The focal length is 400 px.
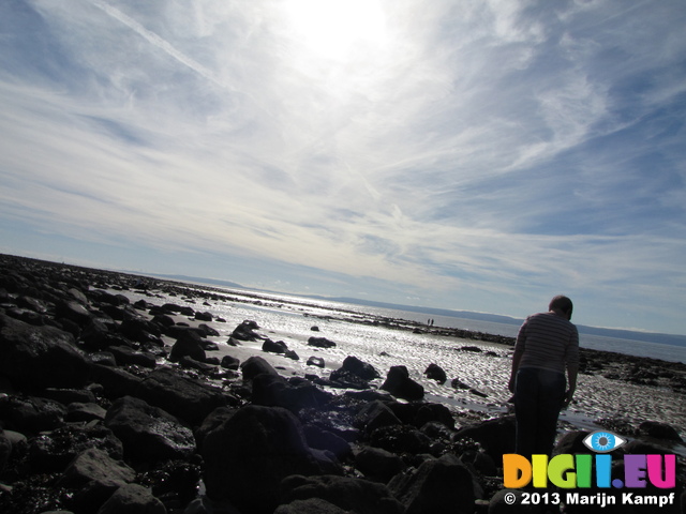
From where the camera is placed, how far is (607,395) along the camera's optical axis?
70.4 feet

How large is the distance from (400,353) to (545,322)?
82.3 feet

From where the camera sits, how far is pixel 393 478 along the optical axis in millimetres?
6289

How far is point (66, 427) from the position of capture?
608 centimetres

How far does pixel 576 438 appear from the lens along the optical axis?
7.40 metres

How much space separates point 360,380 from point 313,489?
39.3ft

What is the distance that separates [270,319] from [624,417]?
122ft

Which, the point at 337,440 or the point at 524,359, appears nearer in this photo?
the point at 524,359

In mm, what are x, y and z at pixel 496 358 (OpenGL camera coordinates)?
(13910, -9161, -36344)

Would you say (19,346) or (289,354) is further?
(289,354)

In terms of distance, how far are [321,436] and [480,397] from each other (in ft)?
34.8

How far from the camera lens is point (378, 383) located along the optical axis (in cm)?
1714

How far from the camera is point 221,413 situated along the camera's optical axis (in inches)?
278

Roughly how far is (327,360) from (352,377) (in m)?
5.62

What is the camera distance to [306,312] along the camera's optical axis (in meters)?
78.0

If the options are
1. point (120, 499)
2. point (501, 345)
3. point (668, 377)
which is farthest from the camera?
point (501, 345)

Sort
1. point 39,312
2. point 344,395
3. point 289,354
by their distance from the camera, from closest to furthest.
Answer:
point 344,395, point 39,312, point 289,354

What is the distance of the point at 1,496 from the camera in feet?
15.8

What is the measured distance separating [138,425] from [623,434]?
14019 mm

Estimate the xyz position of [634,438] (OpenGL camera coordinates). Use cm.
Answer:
(883, -551, -1219)

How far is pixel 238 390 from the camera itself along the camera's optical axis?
11422 mm

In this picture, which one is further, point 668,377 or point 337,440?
point 668,377

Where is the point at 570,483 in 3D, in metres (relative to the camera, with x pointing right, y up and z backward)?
(3.51, -3.50, -6.20)
